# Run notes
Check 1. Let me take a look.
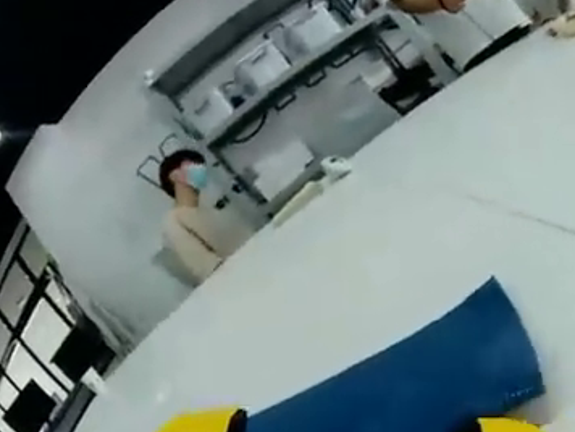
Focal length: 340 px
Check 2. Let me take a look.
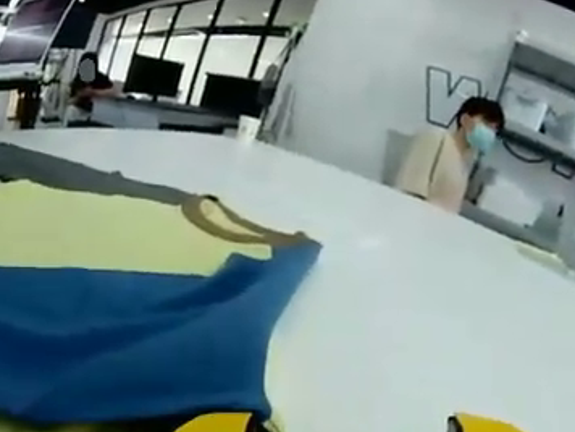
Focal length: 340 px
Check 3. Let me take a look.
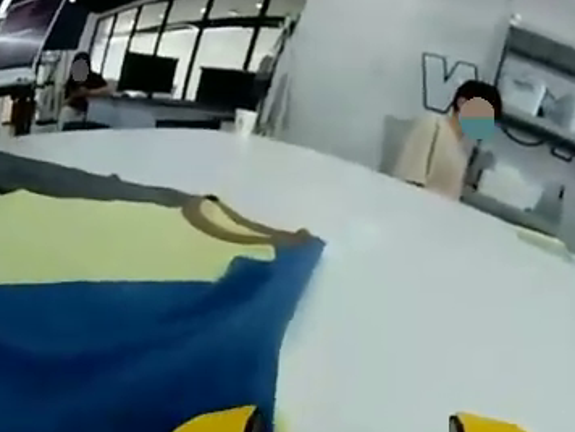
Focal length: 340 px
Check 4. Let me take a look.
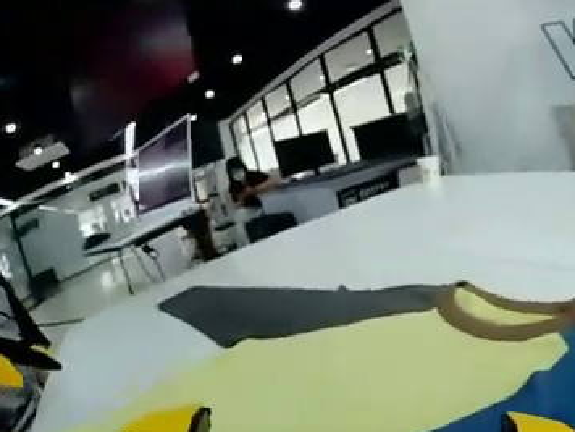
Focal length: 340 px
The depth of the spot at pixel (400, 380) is 0.21 m.
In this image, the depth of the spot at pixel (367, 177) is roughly 2.51 m.
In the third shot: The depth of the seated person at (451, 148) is 1.33 m.
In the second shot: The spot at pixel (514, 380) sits 0.18 m from the camera.
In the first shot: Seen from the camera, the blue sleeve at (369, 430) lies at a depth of 0.14 m.
